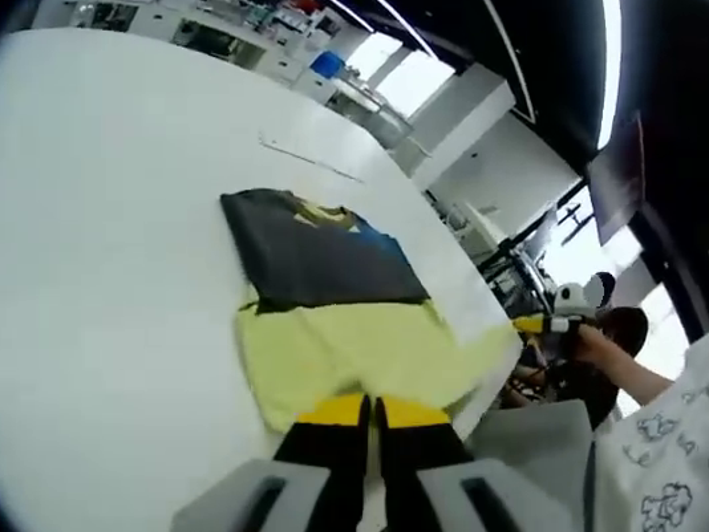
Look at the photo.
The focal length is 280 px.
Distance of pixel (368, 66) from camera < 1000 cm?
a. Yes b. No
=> a.
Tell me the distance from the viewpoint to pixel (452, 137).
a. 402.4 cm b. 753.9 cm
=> a.
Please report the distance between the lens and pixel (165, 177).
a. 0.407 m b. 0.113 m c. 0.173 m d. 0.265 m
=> d.
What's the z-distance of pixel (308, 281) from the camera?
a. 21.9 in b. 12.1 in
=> b.
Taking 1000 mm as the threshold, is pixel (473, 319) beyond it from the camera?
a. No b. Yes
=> a.
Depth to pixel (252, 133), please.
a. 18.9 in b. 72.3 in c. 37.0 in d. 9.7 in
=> a.
